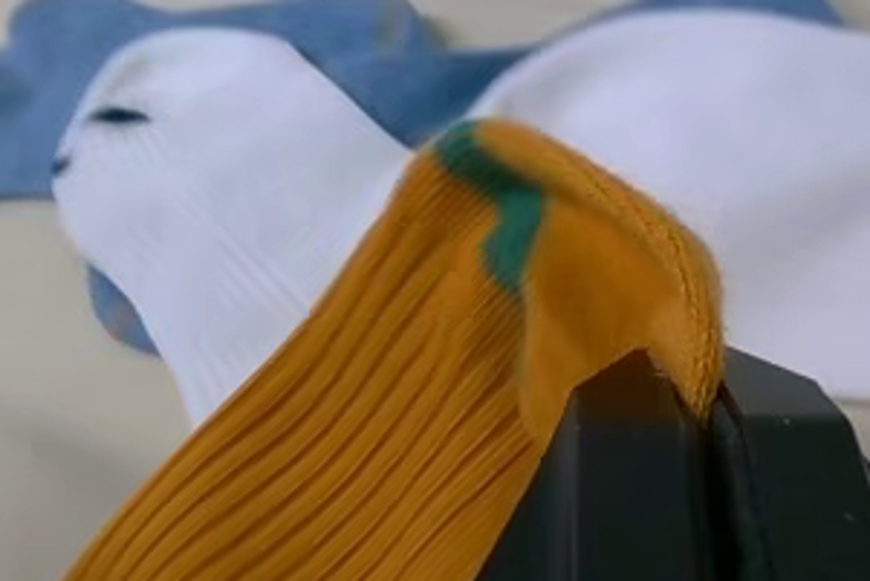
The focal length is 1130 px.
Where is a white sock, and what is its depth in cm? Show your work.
Location: (224, 200)
Opposite edges: (120, 284), (315, 71)
Apparent span = √((315 − 120)² + (284 − 71)²) = 289 px
Actual span ≈ 7.3 cm
Depth = focal length × actual span ÷ apparent span = 1130 × 7.3 ÷ 289 = 28.5 cm
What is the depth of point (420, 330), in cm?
12.4
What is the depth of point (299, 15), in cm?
32.6
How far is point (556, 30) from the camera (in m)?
0.292
